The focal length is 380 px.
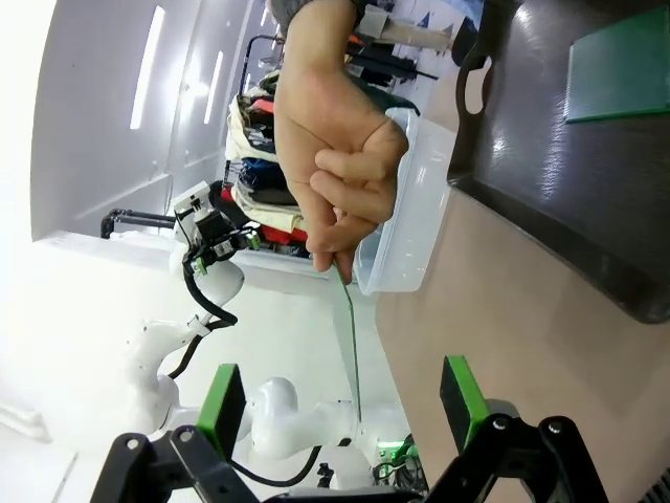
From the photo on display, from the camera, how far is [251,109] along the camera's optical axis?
5.783 feet

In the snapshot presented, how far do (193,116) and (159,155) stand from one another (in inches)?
43.66

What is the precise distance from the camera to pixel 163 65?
3.076m

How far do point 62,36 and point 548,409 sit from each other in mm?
2504

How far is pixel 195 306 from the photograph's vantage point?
1.919 metres

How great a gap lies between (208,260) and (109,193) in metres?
2.656

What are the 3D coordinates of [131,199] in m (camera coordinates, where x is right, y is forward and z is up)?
(-1.899, 3.129, 0.566)

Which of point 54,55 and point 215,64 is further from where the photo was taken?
point 215,64

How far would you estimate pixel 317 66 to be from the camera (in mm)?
243

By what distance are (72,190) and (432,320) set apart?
2.509 m

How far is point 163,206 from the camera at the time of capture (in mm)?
4085

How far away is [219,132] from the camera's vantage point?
20.433ft

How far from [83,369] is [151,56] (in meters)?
2.635

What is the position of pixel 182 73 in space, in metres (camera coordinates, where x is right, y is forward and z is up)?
(-1.715, 3.638, 2.091)

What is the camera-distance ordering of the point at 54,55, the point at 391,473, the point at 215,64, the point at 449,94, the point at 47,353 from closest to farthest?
the point at 449,94 → the point at 391,473 → the point at 54,55 → the point at 47,353 → the point at 215,64

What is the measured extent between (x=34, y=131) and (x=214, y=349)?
63.99 inches

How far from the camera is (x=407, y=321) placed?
2.323 feet

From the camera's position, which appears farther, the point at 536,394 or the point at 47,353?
the point at 47,353

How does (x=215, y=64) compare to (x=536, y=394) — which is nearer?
(x=536, y=394)

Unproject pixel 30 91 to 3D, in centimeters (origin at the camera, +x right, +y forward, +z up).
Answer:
(-163.6, 139.2, 90.6)

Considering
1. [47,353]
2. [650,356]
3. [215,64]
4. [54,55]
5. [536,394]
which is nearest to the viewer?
[650,356]

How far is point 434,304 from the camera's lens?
0.599 metres

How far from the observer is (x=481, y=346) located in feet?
1.442
